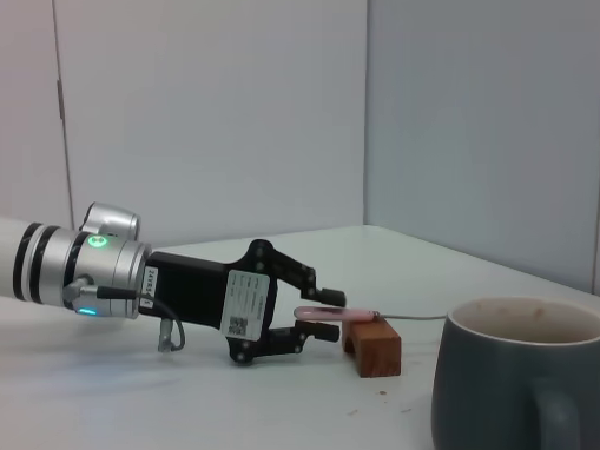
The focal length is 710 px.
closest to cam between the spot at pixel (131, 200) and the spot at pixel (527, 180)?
spot at pixel (527, 180)
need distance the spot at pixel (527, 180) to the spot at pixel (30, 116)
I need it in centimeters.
57.1
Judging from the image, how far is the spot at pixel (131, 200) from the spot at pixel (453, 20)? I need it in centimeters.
44.9
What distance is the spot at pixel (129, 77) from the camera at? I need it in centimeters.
88.1
